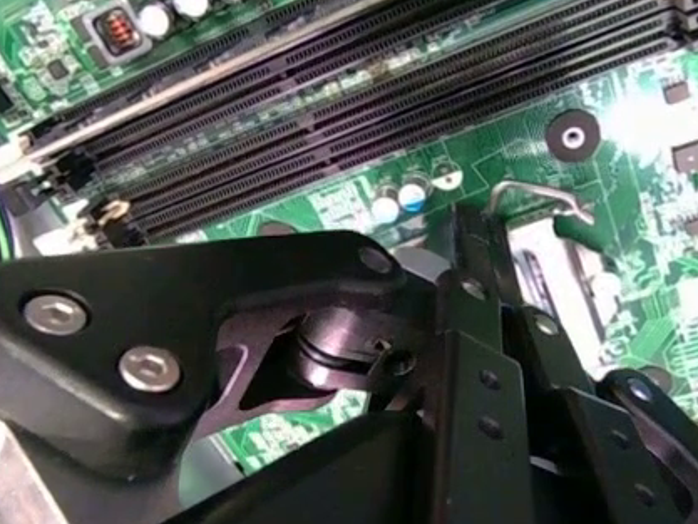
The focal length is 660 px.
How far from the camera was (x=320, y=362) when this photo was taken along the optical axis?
0.111 meters

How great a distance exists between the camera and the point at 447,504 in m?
0.066

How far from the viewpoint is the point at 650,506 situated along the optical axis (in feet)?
0.259

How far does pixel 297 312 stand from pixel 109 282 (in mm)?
28

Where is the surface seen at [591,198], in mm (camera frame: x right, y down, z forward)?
(57, -15, 150)

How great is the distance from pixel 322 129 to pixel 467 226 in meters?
0.038

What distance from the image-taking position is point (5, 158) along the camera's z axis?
5.67 inches

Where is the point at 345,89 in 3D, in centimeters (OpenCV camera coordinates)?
(0.0, -3.8, 14.7)

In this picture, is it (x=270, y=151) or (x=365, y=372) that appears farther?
(x=270, y=151)

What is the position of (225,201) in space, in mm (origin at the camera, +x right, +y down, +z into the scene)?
(-29, -14, 163)

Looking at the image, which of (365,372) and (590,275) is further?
(590,275)

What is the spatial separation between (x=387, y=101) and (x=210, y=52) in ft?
0.122

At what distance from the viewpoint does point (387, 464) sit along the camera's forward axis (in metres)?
0.078

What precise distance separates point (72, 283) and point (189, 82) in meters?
0.049

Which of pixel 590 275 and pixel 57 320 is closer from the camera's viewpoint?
pixel 57 320

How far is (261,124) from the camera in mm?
155

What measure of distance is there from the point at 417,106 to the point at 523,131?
0.025 m

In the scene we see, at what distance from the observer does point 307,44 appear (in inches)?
5.43

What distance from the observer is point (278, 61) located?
14.0cm

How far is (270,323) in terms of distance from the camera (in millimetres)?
99

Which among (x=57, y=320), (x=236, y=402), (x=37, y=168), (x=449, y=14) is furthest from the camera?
(x=37, y=168)

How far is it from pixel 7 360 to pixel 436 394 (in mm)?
50

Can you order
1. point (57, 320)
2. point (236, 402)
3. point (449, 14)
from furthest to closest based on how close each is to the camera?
point (449, 14), point (236, 402), point (57, 320)
